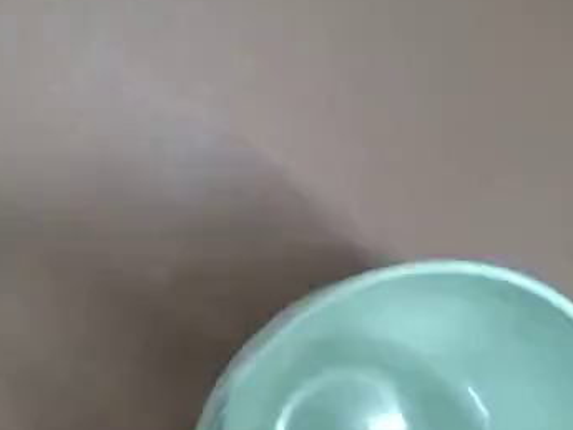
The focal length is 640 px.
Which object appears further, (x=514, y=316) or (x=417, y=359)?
(x=417, y=359)

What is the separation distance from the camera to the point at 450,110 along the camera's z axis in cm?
22.6

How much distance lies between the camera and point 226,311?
0.22 m

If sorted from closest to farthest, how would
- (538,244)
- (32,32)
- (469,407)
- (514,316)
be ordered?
(514,316), (469,407), (32,32), (538,244)

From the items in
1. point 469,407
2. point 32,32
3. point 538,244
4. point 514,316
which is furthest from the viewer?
point 538,244

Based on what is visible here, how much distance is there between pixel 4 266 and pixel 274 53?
0.11 meters

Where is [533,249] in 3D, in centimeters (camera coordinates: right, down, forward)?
(8.6, 1.3, 23.0)

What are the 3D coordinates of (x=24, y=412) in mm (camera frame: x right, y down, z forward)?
(-90, 67, 207)

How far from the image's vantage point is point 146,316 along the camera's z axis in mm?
212

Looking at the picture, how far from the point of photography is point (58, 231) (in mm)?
208

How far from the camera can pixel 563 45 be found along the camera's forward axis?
230mm

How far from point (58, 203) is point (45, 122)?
2.7 centimetres

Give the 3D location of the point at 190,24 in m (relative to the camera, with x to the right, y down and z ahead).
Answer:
(-0.032, -0.061, 0.214)

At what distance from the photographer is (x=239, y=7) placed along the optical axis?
0.708ft

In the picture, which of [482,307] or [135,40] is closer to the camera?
[482,307]

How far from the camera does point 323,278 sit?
0.22m

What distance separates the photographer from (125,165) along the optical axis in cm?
21.1

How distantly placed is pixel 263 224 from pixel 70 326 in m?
0.07

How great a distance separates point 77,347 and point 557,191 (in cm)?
17.3

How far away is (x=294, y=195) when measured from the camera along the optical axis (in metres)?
0.22

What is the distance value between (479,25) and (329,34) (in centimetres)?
5.0

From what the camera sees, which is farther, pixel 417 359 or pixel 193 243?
pixel 193 243

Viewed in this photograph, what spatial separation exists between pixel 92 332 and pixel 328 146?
0.10 m
